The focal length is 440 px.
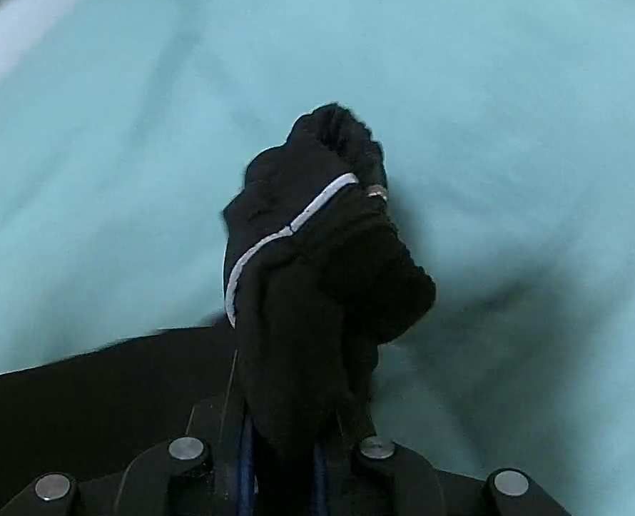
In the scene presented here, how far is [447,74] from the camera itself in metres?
0.217

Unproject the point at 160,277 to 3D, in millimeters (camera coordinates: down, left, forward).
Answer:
(14, 109, 292)

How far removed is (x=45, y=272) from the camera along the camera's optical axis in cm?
34.2

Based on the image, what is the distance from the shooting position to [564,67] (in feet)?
0.608

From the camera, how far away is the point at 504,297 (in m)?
0.194

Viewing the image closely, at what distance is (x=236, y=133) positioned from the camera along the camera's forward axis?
29.2 centimetres

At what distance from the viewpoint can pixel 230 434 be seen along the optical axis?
0.084m

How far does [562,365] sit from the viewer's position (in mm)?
170

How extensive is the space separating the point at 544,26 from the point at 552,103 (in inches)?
1.88

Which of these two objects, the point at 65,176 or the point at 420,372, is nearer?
the point at 420,372

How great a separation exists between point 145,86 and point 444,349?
35.9 cm

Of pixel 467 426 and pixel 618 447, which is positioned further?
pixel 467 426

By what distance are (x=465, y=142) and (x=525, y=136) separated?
3.2 cm

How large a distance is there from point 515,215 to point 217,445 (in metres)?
0.171

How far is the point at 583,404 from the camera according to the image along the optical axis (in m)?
0.159

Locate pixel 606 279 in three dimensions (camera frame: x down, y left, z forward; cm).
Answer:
(1.0, -12.9, 16.5)

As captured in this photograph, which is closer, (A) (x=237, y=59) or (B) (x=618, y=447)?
(B) (x=618, y=447)
